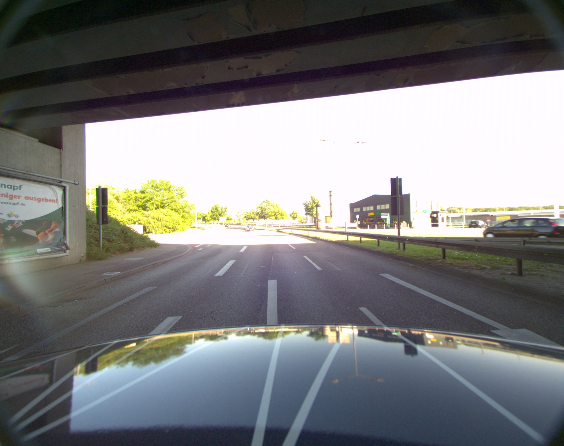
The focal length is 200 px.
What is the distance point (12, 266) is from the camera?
6.07 meters

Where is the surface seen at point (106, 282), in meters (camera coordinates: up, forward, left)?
(-1.75, 6.03, 5.39)

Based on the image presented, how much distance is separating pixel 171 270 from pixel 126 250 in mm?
4845

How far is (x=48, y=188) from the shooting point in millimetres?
7065

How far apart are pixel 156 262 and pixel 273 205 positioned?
144ft

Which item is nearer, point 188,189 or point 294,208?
point 188,189

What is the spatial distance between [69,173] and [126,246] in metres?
5.64

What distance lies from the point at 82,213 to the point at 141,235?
25.8 feet

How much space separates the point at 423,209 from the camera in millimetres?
42334

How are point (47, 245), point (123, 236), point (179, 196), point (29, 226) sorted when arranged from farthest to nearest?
1. point (179, 196)
2. point (123, 236)
3. point (47, 245)
4. point (29, 226)

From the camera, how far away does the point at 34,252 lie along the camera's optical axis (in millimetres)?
6604

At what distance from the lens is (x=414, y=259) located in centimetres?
738

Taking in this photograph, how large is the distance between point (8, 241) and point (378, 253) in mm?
13140

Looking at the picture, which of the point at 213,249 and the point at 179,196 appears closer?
the point at 213,249

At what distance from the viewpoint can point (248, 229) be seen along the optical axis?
4842 cm

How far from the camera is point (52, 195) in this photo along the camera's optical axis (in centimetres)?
713

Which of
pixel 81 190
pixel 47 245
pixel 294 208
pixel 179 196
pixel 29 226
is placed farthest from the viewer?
pixel 294 208

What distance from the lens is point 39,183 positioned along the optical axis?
687 cm

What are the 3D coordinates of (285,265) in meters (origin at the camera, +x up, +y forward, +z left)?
(-1.65, 8.14, -0.09)

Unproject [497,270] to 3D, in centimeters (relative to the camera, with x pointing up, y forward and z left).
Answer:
(-127, 556, -603)

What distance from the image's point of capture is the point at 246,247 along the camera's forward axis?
1543 centimetres

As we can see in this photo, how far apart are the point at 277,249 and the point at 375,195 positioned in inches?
1710

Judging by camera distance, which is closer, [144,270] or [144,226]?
[144,270]
